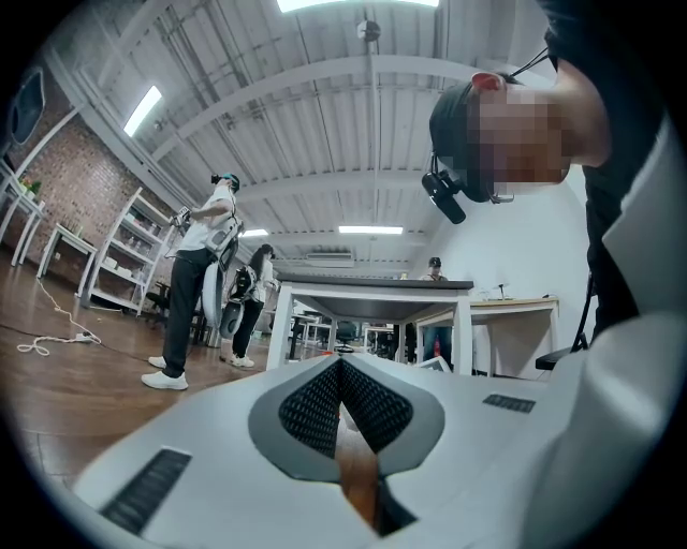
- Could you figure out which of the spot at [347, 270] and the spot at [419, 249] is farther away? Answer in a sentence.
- The spot at [347, 270] is more distant.
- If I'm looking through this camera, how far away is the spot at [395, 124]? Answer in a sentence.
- I'd say 1.66 metres.
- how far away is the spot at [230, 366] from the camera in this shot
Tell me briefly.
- Looks like 1.36 metres.
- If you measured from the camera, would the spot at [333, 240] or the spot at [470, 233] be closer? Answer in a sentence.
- I'd say the spot at [470, 233].
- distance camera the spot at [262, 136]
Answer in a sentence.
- I'd say 1.88 metres.
